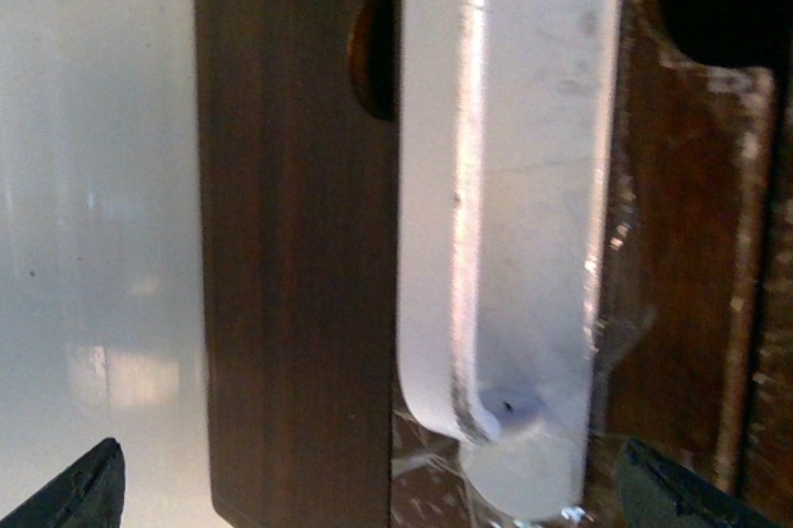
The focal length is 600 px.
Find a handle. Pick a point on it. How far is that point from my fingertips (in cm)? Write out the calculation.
Where the fingertips would meet: at (364, 459), depth ≈ 10.0 cm
Handle: at (507, 38), depth ≈ 11.2 cm
Forward = object depth - fingertip depth = 11.2 - 10.0 = 1.2 cm
Right of the fingertips ≈ 2.8 cm
Down from the fingertips ≈ -7.7 cm
Total distance = √(forward² + right² + down²) = √(1.2² + 2.8² + (-7.7)²) = 8.3 cm
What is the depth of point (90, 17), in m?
0.211
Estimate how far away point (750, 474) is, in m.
0.100
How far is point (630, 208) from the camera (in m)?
0.111
